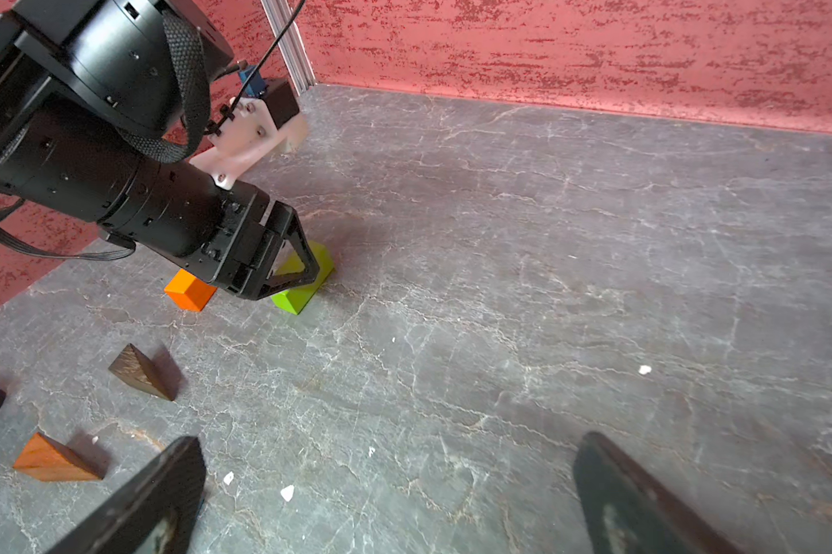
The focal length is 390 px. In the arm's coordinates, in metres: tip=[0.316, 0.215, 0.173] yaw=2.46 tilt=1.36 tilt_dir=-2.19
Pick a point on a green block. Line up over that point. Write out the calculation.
Green block: at (292, 305)
Going straight down, the gripper lands: below the picture
Error right in the picture ≈ -0.127 m
Error up in the picture ≈ 0.195 m
Picture right, in the arm's axes = (cos(yaw), sin(yaw)) = (cos(2.46), sin(2.46)) = (-0.777, 0.630)
Picture up, in the arm's axes = (-sin(yaw), cos(yaw)) = (-0.630, -0.777)
Move = error right × picture right + error up × picture up = -0.127 × (-0.777, 0.630) + 0.195 × (-0.630, -0.777) = (-0.024, -0.232) m
Target = tip + move = (0.316, 0.215) + (-0.024, -0.232) = (0.292, -0.017) m
Distance to move = √((-0.024)² + (-0.232)²) = 0.233 m
Lined up already (within 0.02 m)? 0.233 ≥ 0.02, so no
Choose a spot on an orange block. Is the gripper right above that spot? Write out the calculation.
Orange block: at (189, 290)
Going straight down, the gripper lands: below the picture
Error right in the picture ≈ -0.239 m
Error up in the picture ≈ 0.227 m
Picture right, in the arm's axes = (cos(yaw), sin(yaw)) = (cos(2.46), sin(2.46)) = (-0.777, 0.630)
Picture up, in the arm's axes = (-sin(yaw), cos(yaw)) = (-0.630, -0.777)
Move = error right × picture right + error up × picture up = -0.239 × (-0.777, 0.630) + 0.227 × (-0.630, -0.777) = (0.043, -0.327) m
Target = tip + move = (0.316, 0.215) + (0.043, -0.327) = (0.359, -0.112) m
Distance to move = √(0.043² + (-0.327)²) = 0.330 m
Lined up (within 0.02 m)? 0.330 ≥ 0.02, so no
